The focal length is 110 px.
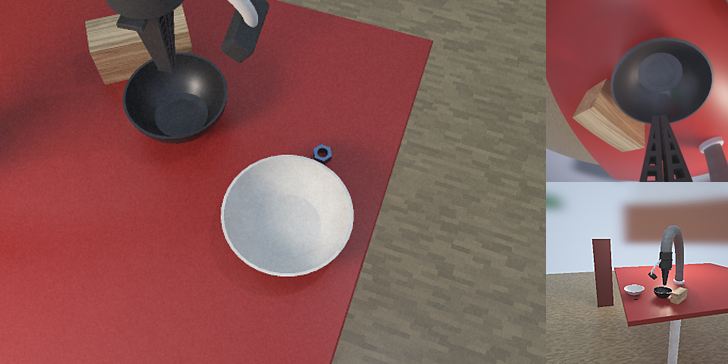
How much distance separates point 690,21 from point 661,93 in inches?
4.42

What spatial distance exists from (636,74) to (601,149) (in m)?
0.32

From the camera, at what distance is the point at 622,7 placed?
106 millimetres

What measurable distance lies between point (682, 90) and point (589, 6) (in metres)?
0.17

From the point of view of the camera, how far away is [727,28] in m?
0.10

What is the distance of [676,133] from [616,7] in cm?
28.4

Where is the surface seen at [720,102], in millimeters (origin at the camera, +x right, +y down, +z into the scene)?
(169, 23, 185)

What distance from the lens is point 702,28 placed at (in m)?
0.11

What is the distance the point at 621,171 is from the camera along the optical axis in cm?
55.1

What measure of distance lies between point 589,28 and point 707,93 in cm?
17.1

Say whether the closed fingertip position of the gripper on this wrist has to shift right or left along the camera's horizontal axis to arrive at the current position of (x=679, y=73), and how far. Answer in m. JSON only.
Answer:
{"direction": "right", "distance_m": 0.041}

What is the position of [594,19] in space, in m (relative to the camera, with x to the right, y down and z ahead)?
(-0.055, -0.089, 0.115)

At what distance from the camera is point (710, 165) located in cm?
23.4

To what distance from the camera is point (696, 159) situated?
41.5cm

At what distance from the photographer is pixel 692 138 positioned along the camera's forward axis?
273mm

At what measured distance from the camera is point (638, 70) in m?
0.15

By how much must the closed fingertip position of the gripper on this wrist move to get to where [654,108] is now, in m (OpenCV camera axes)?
(0.007, -0.001, 0.070)

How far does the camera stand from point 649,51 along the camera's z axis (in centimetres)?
12.9

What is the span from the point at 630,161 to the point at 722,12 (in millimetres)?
529

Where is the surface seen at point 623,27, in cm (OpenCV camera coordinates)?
(-1.8, -7.7, 12.2)

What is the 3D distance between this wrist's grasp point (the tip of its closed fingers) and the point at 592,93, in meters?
0.11
